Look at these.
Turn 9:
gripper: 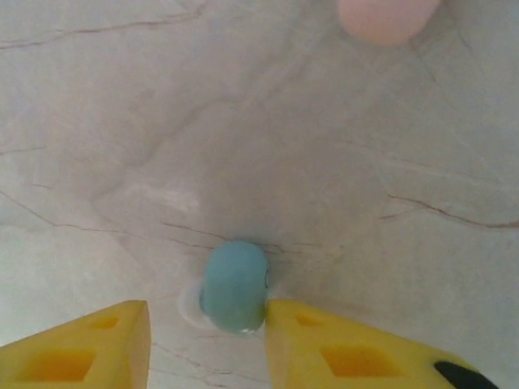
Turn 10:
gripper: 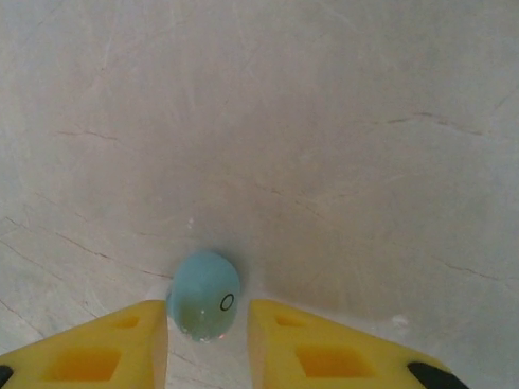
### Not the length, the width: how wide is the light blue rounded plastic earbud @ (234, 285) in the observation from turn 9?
1.5 cm or so.

